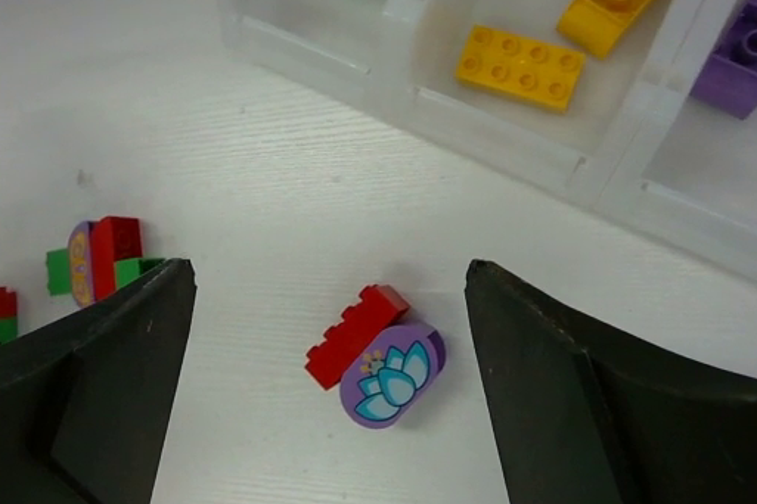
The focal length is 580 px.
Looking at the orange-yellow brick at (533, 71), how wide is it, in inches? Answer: about 1.3 in
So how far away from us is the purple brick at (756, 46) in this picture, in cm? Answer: about 28.6 cm
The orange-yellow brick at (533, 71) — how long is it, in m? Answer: about 0.063 m
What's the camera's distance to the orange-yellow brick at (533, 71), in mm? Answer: about 315 mm
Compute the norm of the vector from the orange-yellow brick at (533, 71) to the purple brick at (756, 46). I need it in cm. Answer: about 10.6 cm
